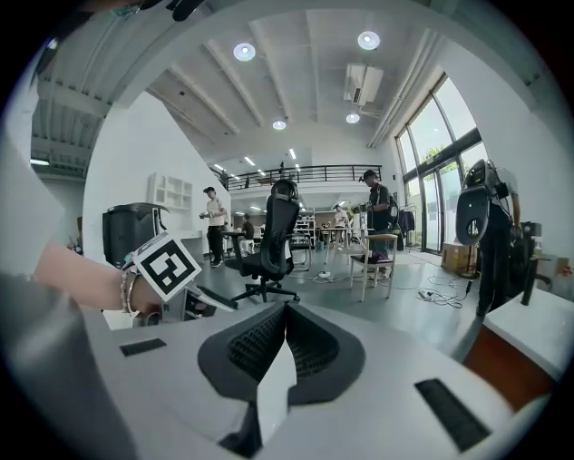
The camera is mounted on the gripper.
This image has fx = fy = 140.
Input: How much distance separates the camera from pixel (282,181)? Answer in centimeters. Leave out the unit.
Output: 109.7
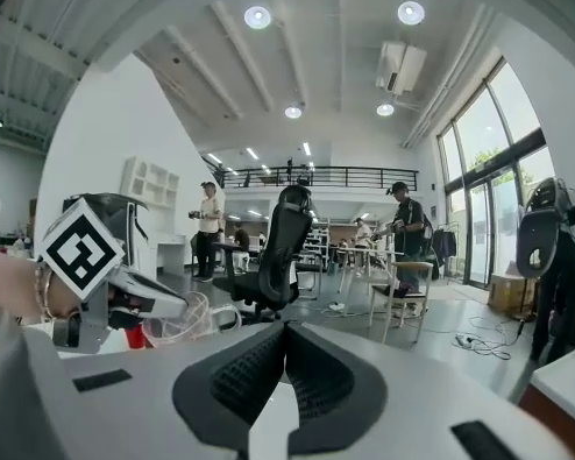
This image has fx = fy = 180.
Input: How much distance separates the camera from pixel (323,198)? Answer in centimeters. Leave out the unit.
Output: 605.2
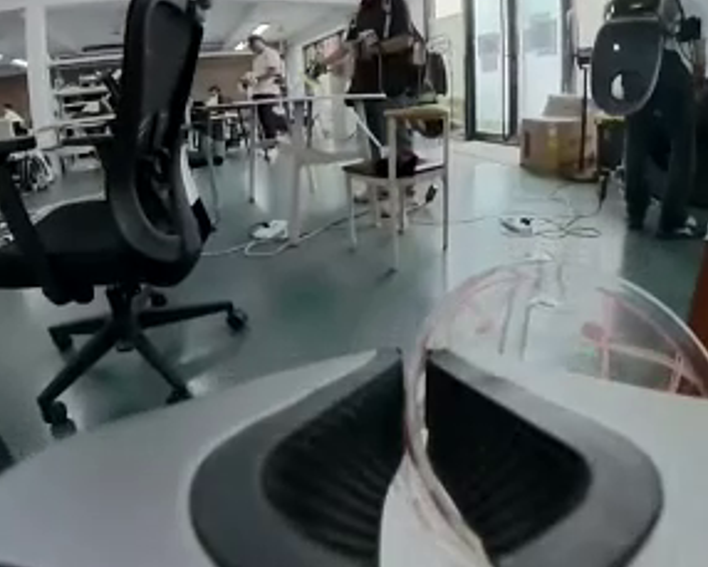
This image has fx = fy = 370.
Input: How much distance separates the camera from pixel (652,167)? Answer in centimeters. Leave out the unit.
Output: 157.1
